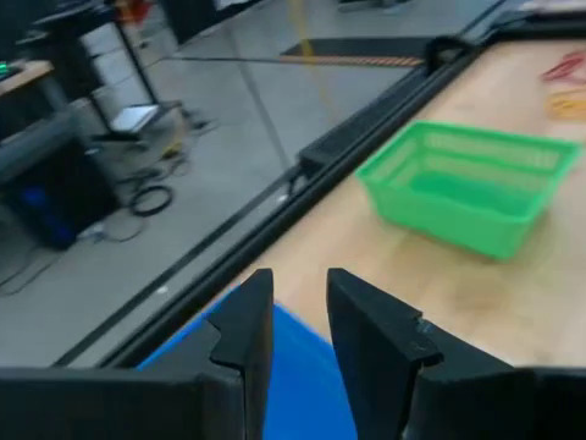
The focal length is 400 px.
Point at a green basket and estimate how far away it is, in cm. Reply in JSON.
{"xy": [462, 182], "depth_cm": 40.2}
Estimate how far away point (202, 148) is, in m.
2.68
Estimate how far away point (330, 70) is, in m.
3.08
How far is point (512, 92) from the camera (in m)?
0.51
